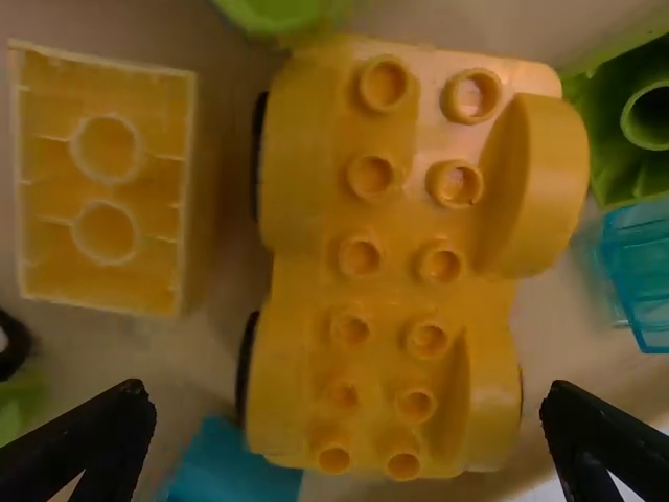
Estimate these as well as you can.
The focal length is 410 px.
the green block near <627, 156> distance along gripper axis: 21mm
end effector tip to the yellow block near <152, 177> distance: 64mm
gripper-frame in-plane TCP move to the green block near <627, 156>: right by 63mm, then up by 53mm
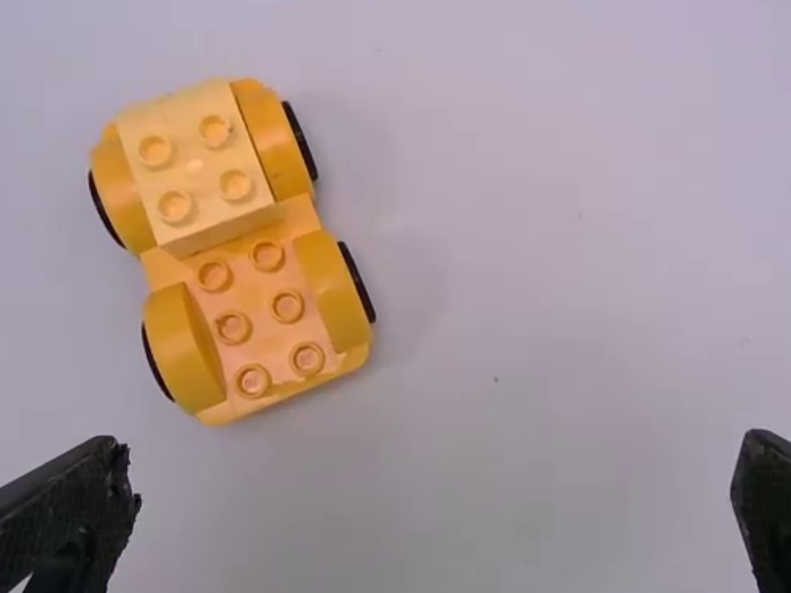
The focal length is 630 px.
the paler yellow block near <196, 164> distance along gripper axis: 84mm
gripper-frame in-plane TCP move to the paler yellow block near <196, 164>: left by 62mm, then up by 20mm
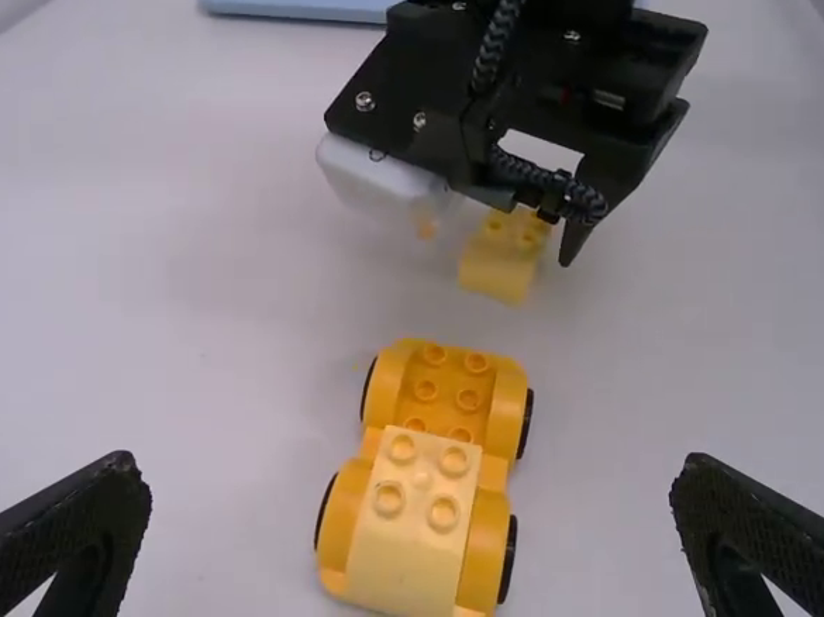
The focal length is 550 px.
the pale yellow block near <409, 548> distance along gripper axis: 35mm
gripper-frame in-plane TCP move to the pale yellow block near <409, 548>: right by 1mm, then down by 61mm
